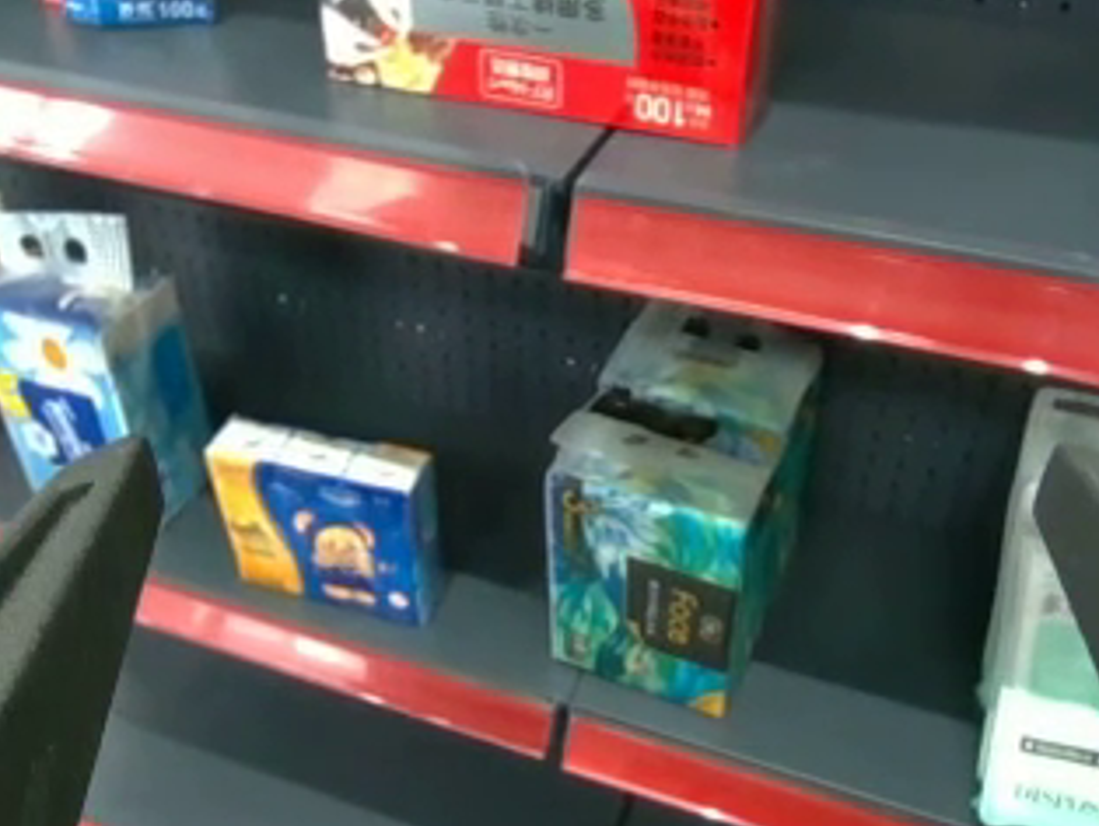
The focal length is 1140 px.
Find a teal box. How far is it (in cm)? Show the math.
Position in the image: (89, 365)
Endpoints: (4, 418), (193, 367)
Size in the image = √((193 - 4)² + (418 - 367)²) = 196 px
True size ≈ 15.0 cm
Depth = focal length × true size / size in the image = 1140 × 15.0 / 196 = 87.2 cm
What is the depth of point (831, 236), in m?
0.501
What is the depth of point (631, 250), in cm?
53.4
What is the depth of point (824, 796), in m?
0.751
